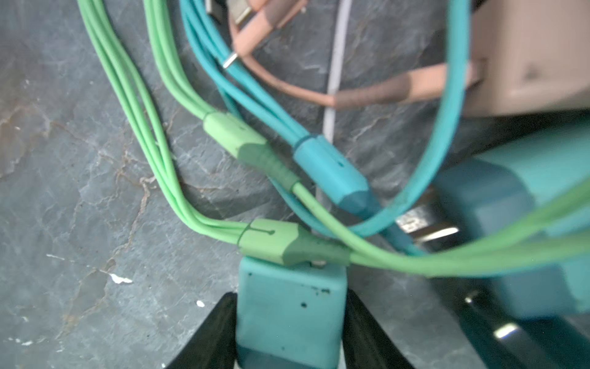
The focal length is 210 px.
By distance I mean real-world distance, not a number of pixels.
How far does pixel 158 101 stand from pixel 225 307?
0.090 metres

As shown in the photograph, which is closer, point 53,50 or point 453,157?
point 453,157

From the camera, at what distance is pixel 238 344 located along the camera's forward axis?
77 mm

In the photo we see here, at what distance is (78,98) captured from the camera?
10.7cm

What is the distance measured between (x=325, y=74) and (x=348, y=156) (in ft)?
0.101

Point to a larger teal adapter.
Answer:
(511,224)

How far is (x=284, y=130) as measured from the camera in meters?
0.075

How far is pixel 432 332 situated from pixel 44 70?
22.4cm

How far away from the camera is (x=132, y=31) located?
9.3 cm

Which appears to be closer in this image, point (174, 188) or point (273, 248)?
point (273, 248)

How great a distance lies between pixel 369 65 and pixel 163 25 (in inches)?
3.31

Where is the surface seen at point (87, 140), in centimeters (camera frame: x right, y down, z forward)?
(-10.8, -2.1, 11.1)

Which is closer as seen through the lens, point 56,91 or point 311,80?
point 311,80

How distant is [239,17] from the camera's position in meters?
0.068

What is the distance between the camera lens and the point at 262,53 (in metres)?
0.083

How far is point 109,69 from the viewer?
0.320ft

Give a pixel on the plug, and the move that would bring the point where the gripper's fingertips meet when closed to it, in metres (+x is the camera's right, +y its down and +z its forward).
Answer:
(287,297), offset (0.001, -0.014, -0.023)

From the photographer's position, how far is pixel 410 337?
9.2cm

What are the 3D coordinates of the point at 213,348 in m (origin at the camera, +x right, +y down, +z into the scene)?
(-0.023, 0.047, 0.063)
